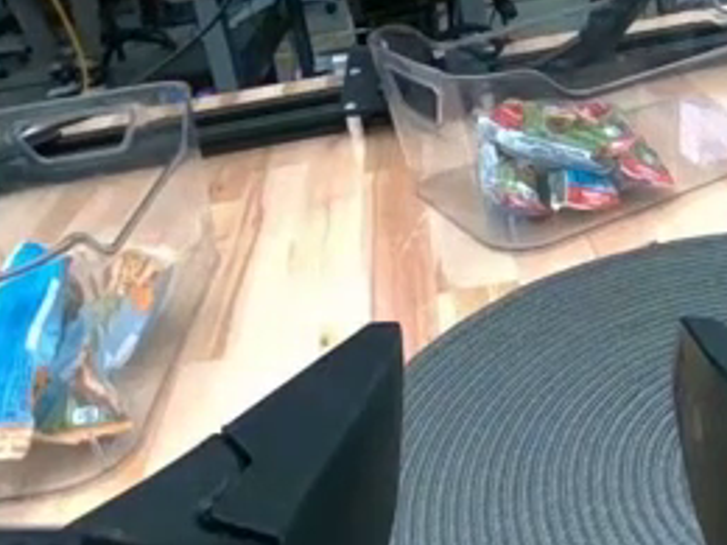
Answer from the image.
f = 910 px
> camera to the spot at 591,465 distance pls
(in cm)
33.3 cm
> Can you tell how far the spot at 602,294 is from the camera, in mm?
440 mm
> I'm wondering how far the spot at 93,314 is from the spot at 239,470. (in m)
0.391 m
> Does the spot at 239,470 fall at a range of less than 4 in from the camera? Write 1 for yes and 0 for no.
1
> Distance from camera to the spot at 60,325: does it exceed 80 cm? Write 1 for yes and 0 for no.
0
